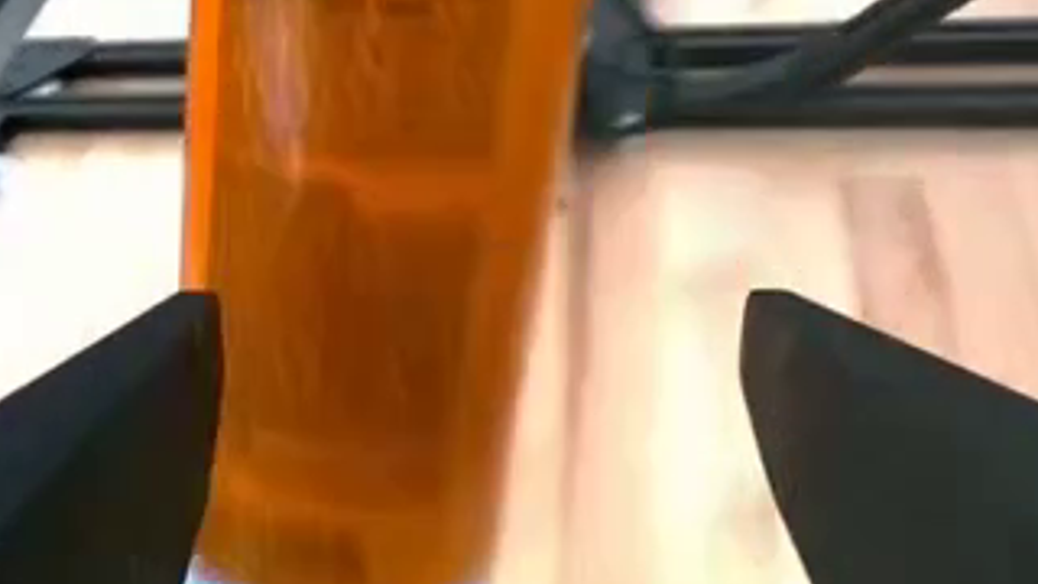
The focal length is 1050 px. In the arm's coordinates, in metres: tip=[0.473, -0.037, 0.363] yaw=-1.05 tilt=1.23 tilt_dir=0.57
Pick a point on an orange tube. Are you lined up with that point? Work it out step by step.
Orange tube: at (387, 56)
Spot straight below the gripper: below the image
Offset right in the image ≈ -0.008 m
Offset up in the image ≈ 0.023 m
Image right, in the arm's axes = (cos(yaw), sin(yaw)) = (cos(-1.05), sin(-1.05)) = (0.498, -0.867)
Image up, in the arm's axes = (-sin(yaw), cos(yaw)) = (0.867, 0.498)
Move = offset right × image right + offset up × image up = -0.008 × (0.498, -0.867) + 0.023 × (0.867, 0.498) = (0.016, 0.018) m
Goal = tip + move = (0.473, -0.037) + (0.016, 0.018) = (0.489, -0.019) m
Length of the move = √(0.016² + 0.018²) = 0.024 m
Lined up (within 0.02 m)? 0.024 ≥ 0.02, so no
